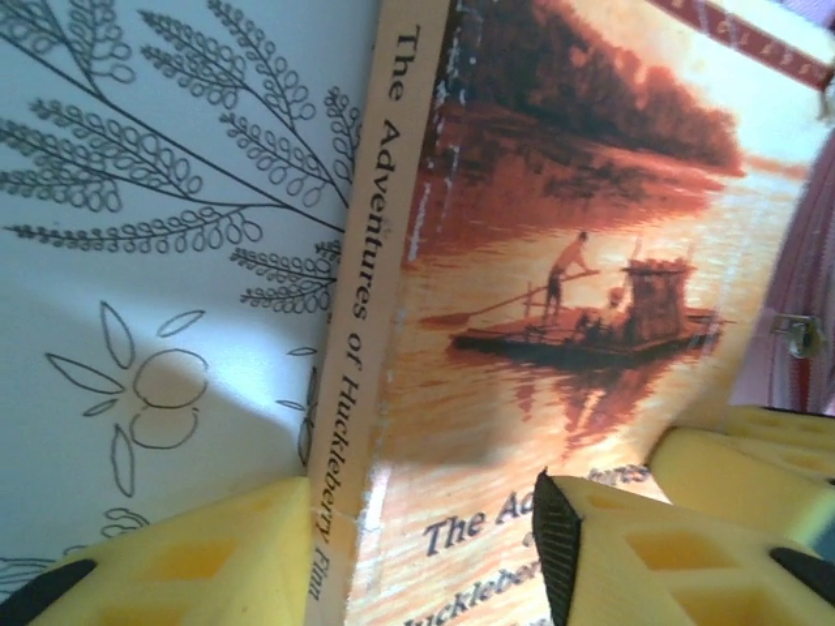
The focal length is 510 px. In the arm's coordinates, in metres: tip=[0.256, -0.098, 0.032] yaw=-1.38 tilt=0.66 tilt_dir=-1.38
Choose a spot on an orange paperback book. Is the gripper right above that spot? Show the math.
Orange paperback book: at (581, 168)
Spot straight below the gripper: (431, 499)
Error right in the image ≈ 0.029 m
Error up in the image ≈ 0.056 m
Image right, in the arm's axes = (cos(yaw), sin(yaw)) = (cos(-1.38), sin(-1.38)) = (0.190, -0.982)
Image up, in the arm's axes = (-sin(yaw), cos(yaw)) = (0.982, 0.190)
Move = error right · image right + error up · image up = 0.029 · (0.190, -0.982) + 0.056 · (0.982, 0.190) = (0.061, -0.018) m
New position = tip + move = (0.256, -0.098) + (0.061, -0.018) = (0.317, -0.116) m
Distance to move = √(0.061² + (-0.018)²) = 0.064 m
Lined up (within 0.02 m)? 0.064 ≥ 0.02, so no
